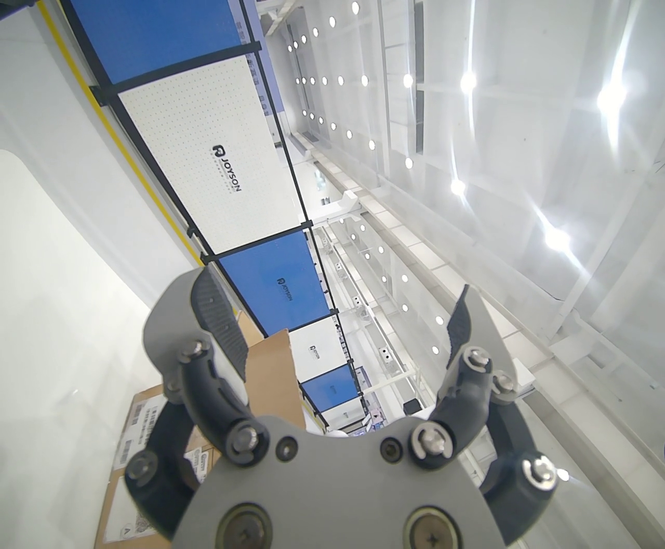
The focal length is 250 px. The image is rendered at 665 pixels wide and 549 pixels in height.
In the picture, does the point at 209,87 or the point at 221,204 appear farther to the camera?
the point at 221,204

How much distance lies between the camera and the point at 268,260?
9.018 ft

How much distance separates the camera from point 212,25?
1547 millimetres

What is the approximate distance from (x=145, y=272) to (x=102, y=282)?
140.5cm

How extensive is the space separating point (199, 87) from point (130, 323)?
2.06 metres

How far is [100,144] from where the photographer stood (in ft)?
4.82

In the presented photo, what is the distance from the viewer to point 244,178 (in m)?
2.19

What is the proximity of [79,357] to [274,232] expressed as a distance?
234.1cm

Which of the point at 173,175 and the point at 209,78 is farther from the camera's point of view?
the point at 173,175

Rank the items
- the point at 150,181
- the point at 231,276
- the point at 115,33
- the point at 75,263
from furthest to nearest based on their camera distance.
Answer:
1. the point at 231,276
2. the point at 150,181
3. the point at 115,33
4. the point at 75,263

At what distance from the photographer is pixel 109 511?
267mm

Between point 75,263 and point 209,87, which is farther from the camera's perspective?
point 209,87

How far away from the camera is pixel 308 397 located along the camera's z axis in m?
4.38

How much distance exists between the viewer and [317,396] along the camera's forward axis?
4.53 meters

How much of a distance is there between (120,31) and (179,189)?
1079 millimetres

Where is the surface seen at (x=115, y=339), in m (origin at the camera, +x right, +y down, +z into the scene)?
(-0.375, 0.109, 0.396)

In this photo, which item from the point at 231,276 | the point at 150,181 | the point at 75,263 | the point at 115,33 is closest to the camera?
the point at 75,263

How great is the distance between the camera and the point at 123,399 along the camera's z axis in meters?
0.37

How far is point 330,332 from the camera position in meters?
3.65

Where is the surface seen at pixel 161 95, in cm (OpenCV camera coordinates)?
(-129.0, -130.0, 169.4)

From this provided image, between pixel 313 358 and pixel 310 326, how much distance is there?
2.381 feet

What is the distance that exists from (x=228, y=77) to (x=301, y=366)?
143.54 inches

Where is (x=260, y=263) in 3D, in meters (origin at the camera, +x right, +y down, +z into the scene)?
(-0.862, -0.129, 2.736)
